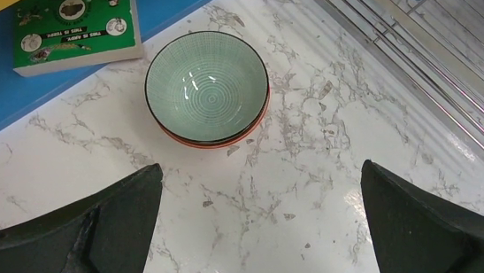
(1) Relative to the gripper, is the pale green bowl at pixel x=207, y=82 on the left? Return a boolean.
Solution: True
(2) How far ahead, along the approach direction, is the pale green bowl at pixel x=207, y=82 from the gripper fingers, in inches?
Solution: 7.5 inches
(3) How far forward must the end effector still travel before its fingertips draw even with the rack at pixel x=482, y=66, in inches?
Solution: 9.5 inches
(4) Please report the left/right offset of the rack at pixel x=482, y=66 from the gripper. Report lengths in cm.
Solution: 26.6 centimetres right
